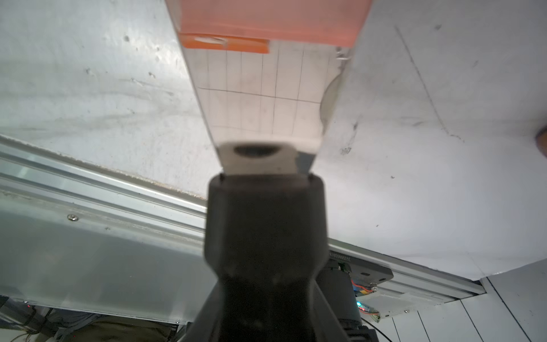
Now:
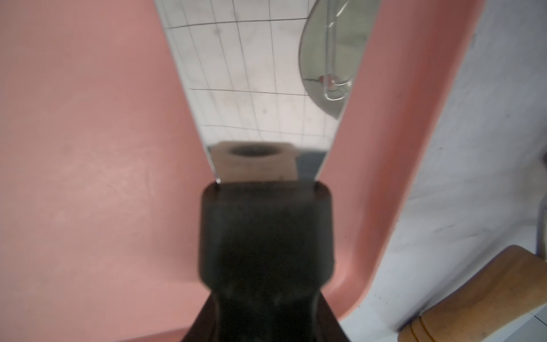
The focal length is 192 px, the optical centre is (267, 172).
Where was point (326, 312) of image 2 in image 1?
on the gripper
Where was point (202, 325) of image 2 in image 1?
on the gripper
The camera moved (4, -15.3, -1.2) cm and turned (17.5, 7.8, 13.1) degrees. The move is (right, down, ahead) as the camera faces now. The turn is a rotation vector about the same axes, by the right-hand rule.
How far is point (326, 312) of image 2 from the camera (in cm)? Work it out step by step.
In image 1: it moves with the camera, so can't triangulate
Depth by eye ≈ 6.7 cm
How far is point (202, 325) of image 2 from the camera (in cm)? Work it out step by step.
In image 1: it moves with the camera, so can't triangulate
Depth by eye ≈ 6.3 cm
